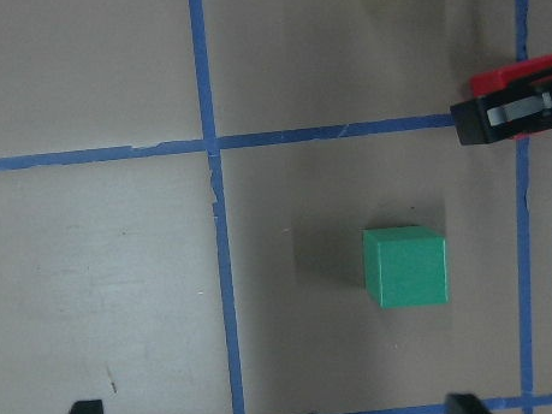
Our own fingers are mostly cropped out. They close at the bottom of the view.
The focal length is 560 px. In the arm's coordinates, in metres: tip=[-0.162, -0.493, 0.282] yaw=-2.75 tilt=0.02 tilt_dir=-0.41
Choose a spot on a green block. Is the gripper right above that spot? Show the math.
Green block: pixel (407, 264)
Where the gripper would land: (249, 243)
Error right in the picture ≈ 0.112 m
Error up in the picture ≈ -0.008 m
Picture right, in the arm's axes = (cos(yaw), sin(yaw)) = (cos(-2.75), sin(-2.75)) = (-0.924, -0.382)
Picture up, in the arm's axes = (-sin(yaw), cos(yaw)) = (0.382, -0.924)
Move = error right × picture right + error up × picture up = 0.112 × (-0.924, -0.382) + (-0.008) × (0.382, -0.924) = (-0.107, -0.035) m
Target = tip + move = (-0.162, -0.493) + (-0.107, -0.035) = (-0.269, -0.528) m
Length of the move = √((-0.107)² + (-0.035)²) = 0.113 m
Lined up (within 0.02 m)? 0.113 ≥ 0.02, so no
